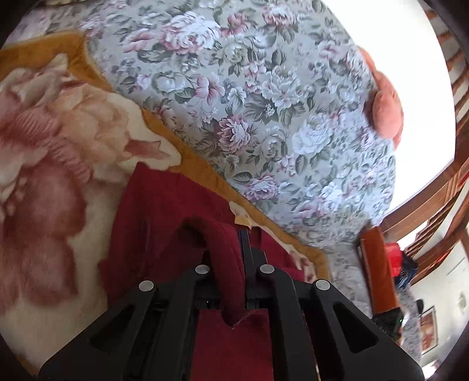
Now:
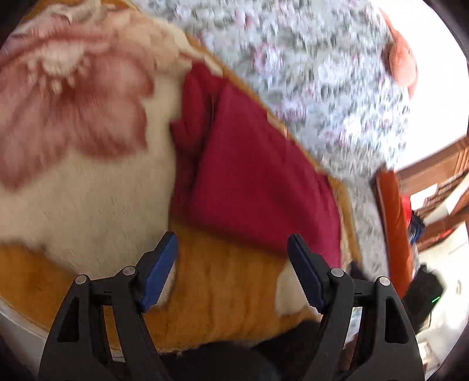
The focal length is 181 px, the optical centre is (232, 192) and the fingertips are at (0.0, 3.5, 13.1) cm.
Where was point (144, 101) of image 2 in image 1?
[72, 238]
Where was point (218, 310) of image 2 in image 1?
out of view
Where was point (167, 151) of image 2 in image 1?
[95, 292]
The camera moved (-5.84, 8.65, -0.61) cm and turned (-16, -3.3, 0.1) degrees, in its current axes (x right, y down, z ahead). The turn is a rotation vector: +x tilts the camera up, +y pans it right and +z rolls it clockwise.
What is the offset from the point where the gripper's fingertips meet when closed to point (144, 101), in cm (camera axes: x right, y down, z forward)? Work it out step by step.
Match in image 1: (72, 238)
Lens distortion: too large to triangulate
Estimated depth ≈ 13.0 cm
Right of the camera ≈ -7.7 cm
Down from the camera ≈ -7.9 cm
From the fingertips = (right, down, depth) - fingertips = (-7.7, -7.9, 13.0) - (0.0, 3.5, 13.1) = (-7.7, -11.4, -0.1) cm
Between the fingers? no
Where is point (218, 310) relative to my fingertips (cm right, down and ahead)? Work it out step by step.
Match in image 1: out of view, so can't triangulate
Estimated depth ≈ 12.2 cm
Right of the camera ≈ -1.1 cm
Down from the camera ≈ 9.5 cm
From the fingertips = (right, down, depth) - fingertips = (-1.1, 9.5, 12.2) - (0.0, 3.5, 13.1) = (-1.1, 6.0, -0.9) cm
Between the fingers? no
